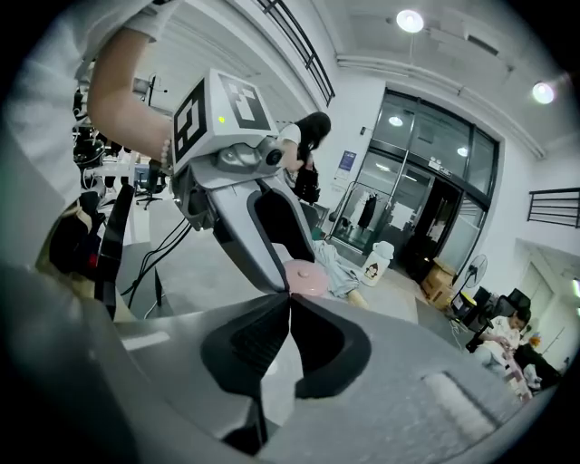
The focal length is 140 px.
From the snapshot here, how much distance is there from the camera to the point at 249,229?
0.114m

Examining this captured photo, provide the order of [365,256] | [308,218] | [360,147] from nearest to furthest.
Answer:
[308,218] < [360,147] < [365,256]

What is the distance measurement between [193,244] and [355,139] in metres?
3.557

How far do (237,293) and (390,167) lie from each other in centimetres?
367.9

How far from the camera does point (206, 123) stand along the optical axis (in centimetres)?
8.4

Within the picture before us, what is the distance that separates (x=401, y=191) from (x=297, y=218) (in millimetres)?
3519

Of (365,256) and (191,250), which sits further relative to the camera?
(365,256)

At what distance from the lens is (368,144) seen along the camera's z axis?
8.371 feet

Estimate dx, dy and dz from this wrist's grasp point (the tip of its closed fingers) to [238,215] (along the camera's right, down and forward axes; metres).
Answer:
(-0.036, -0.062, 0.006)

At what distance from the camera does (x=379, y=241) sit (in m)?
2.861

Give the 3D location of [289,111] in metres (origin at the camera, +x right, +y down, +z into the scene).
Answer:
(-0.004, -2.580, 2.538)

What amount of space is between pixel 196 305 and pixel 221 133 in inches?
11.01

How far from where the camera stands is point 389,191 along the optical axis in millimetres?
2666

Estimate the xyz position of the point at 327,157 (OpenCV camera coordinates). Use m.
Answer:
(0.899, -1.638, 2.995)

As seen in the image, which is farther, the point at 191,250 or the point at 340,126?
the point at 340,126

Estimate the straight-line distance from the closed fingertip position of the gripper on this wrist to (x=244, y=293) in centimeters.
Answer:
22.5

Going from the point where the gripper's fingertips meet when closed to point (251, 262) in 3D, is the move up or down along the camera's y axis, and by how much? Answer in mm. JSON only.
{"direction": "up", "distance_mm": 23}

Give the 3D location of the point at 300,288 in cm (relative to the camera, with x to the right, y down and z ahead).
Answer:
(1.0, 5.8, 12.1)

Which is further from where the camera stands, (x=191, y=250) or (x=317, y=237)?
(x=317, y=237)

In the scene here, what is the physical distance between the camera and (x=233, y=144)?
0.359 feet

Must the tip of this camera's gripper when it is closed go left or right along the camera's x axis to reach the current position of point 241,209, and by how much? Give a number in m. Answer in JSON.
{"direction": "left", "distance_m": 0.035}

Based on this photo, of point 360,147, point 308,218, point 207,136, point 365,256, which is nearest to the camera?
point 207,136

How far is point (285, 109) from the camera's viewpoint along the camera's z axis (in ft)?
8.214

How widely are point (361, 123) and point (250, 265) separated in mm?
3809

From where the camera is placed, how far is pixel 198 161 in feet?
0.328

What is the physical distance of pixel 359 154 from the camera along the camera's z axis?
8.769ft

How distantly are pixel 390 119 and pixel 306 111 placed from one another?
7.239 ft
